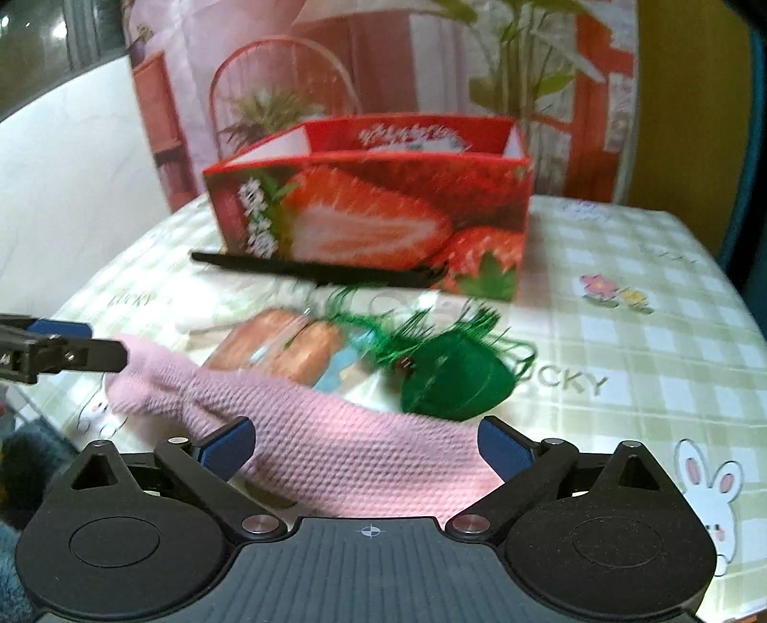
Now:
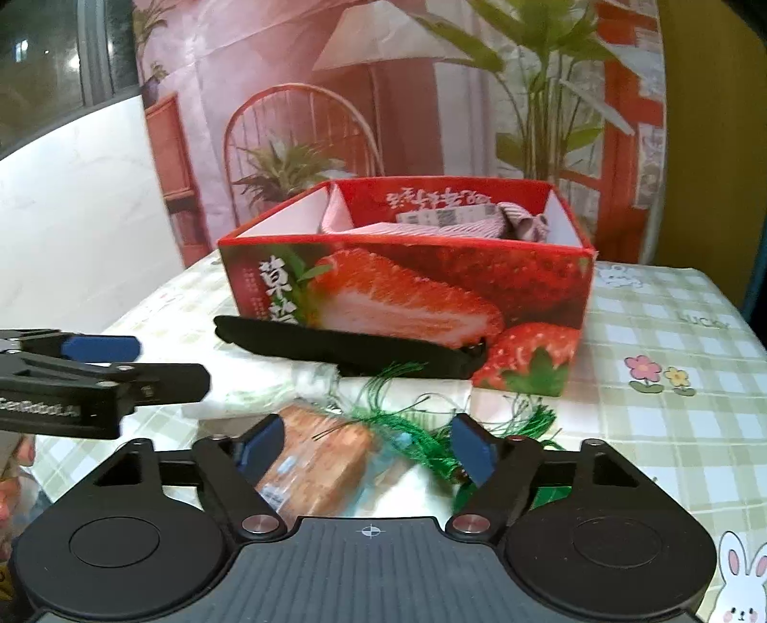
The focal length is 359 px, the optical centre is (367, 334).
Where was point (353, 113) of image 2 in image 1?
[332, 62]
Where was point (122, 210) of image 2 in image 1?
[111, 166]
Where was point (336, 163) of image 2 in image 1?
[317, 108]
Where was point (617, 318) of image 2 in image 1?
[577, 244]
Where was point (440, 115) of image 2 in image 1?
[415, 62]
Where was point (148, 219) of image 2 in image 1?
[137, 173]
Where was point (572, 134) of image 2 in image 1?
[543, 81]
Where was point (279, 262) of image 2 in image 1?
[255, 184]
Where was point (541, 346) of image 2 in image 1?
[489, 250]
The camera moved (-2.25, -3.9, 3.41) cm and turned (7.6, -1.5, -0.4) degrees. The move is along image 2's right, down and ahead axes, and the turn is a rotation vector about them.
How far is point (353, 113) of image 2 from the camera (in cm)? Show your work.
Same point in image 1: (332, 62)
Lens distortion: too large to triangulate
Depth by eye ≈ 54.3 cm
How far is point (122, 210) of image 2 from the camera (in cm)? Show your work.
Same point in image 1: (111, 166)
Lens distortion: too large to triangulate
Depth by eye ≈ 92.0 cm
